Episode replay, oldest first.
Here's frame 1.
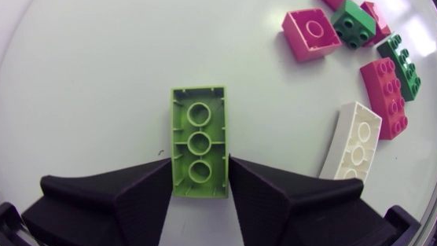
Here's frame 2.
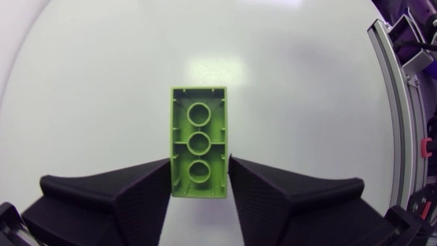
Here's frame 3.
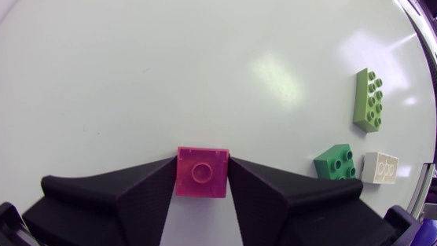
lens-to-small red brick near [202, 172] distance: 103 millimetres
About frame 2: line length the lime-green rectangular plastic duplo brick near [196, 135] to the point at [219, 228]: 115 millimetres
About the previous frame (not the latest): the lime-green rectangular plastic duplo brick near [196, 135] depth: 98 millimetres
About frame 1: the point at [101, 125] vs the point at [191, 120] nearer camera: The point at [191, 120]
